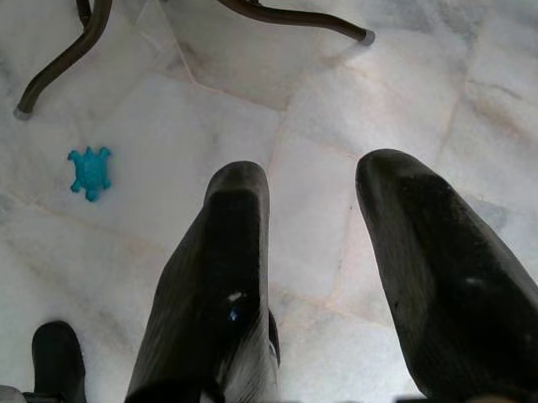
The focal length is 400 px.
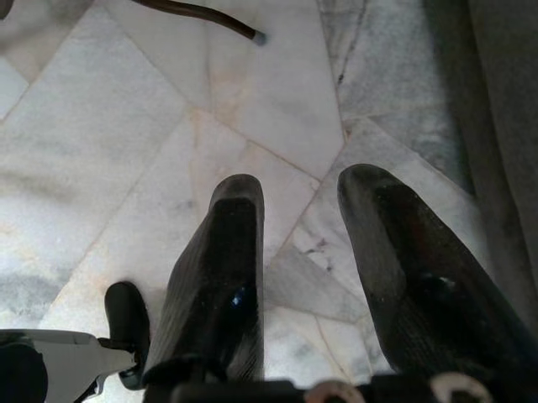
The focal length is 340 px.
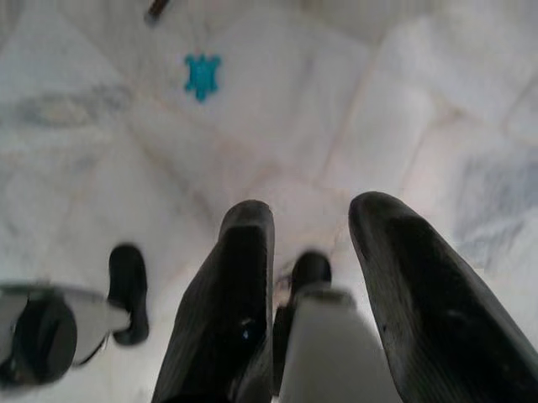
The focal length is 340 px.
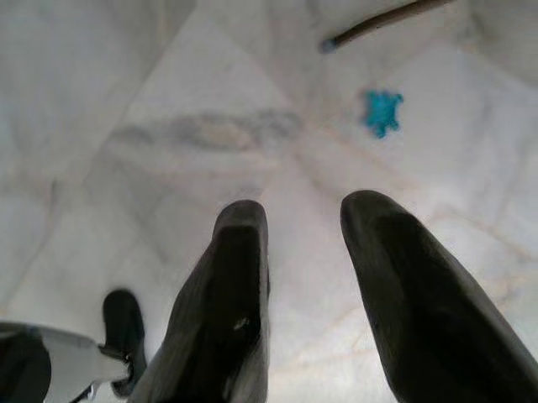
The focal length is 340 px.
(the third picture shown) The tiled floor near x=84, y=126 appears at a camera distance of 68.8 cm.
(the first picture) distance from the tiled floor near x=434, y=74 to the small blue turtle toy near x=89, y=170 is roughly 62.6 cm
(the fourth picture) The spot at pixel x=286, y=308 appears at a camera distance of 64.4 cm.
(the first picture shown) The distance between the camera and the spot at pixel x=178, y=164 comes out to 68.3 cm.
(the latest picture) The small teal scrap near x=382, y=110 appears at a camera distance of 63.6 cm.
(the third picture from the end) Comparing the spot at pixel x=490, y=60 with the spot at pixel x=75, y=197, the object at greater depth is the spot at pixel x=75, y=197.
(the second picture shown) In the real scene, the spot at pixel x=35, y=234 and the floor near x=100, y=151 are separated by 20.8 cm, point to point.
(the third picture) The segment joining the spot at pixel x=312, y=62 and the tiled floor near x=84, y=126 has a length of 47.5 cm.
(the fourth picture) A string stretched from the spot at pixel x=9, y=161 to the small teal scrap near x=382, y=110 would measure 74.2 cm.
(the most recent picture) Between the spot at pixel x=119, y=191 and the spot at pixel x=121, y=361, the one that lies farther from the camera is the spot at pixel x=119, y=191.
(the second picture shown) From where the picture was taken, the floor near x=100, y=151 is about 69.2 cm away.
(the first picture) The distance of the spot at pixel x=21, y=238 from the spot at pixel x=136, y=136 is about 25.2 cm.
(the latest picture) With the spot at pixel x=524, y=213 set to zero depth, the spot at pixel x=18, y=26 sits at 16.0 cm.
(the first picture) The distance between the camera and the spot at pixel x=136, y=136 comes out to 69.3 cm.
